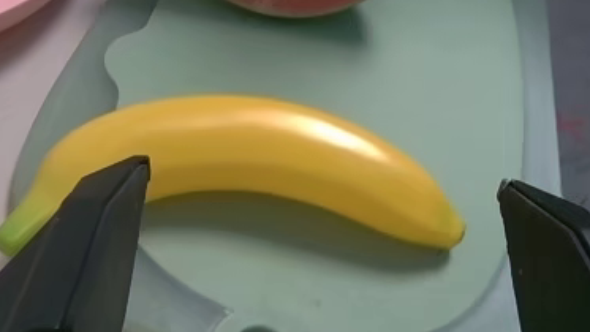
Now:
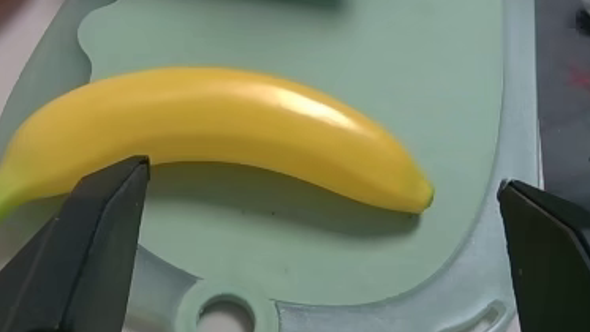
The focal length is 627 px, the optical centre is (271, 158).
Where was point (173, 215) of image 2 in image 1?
[204, 245]
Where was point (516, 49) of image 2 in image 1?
[534, 90]
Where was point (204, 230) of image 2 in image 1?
[235, 260]
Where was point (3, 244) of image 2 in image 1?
hidden
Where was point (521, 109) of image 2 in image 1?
[541, 149]
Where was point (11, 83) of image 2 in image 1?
[37, 105]
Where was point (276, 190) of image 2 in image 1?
[305, 222]
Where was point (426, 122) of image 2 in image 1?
[450, 159]
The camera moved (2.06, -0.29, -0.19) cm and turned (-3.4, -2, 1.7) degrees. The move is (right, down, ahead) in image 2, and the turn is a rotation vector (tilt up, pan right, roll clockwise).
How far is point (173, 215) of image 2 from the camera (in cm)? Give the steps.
Match in image 1: (204, 245)
Lens distortion: small
With the camera's turn undone = (204, 245) rotated by (3.4, 2, -1.7) degrees = (228, 209)
Disparity in x = 228 − 173 = 55 px
Pixels from centre = 228 − 271 = -43 px
Depth = (focal length × move right − pixels from centre × move ahead) / disparity = (627 × 2.06 − (-43) × (-0.19)) / 55 = (1291.62 − 8.17) / 55 = 1283.45 / 55 = 23.3 cm
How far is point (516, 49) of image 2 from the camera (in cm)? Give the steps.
Match in image 1: (534, 90)
Lens distortion: small
With the camera's turn undone = (534, 90) rotated by (3.4, 2, -1.7) degrees = (560, 42)
Disparity in x = 560 − 516 = 44 px
Pixels from centre = 560 − 271 = 289 px
Depth = (focal length × move right − pixels from centre × move ahead) / disparity = (627 × 2.06 − 289 × (-0.19)) / 44 = (1291.62 − (-54.91)) / 44 = 1346.53 / 44 = 30.6 cm
